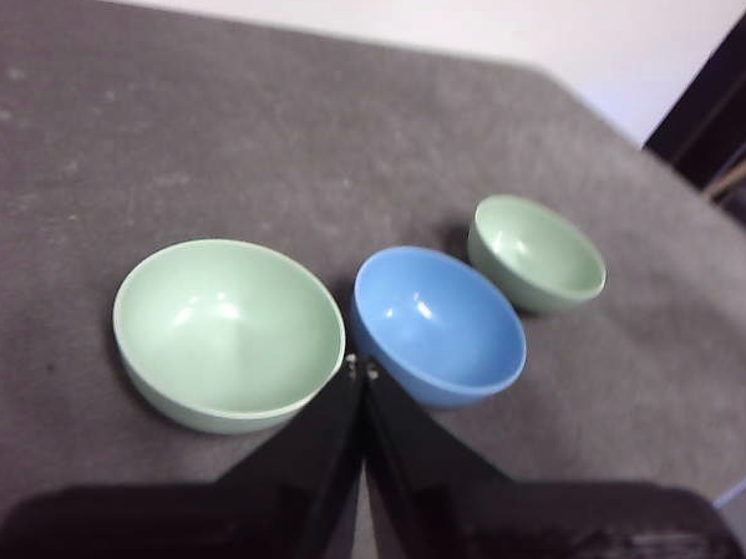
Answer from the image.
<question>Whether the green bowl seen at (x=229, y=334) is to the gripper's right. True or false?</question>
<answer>false</answer>
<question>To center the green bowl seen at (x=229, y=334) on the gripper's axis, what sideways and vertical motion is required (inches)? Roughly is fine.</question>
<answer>Go 4 in to the left and 5 in down.</answer>
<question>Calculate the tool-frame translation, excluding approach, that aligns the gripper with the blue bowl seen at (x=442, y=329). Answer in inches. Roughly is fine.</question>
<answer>Aligning the claw with the blue bowl seen at (x=442, y=329) in the gripper's frame takes 3 in to the right and 6 in down.</answer>
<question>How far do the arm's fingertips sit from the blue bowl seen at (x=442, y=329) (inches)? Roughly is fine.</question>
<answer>14 in from the fingertips.</answer>
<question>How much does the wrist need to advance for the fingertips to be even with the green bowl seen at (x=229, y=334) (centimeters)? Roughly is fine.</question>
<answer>Something like 24 cm.</answer>
